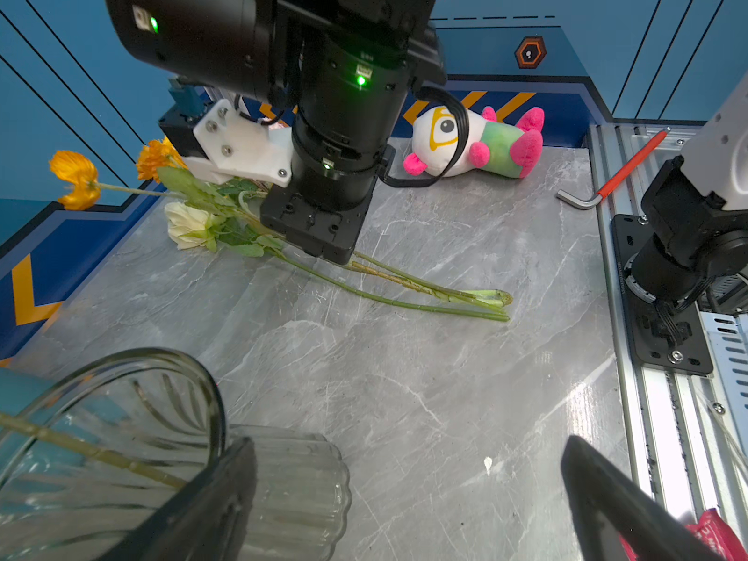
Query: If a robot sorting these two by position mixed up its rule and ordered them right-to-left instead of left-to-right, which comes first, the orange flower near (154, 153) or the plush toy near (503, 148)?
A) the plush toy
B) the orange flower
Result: A
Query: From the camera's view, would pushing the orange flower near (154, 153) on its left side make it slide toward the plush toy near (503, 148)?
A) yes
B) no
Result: A
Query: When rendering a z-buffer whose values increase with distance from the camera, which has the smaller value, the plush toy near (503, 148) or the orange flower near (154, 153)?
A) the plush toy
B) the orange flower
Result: B
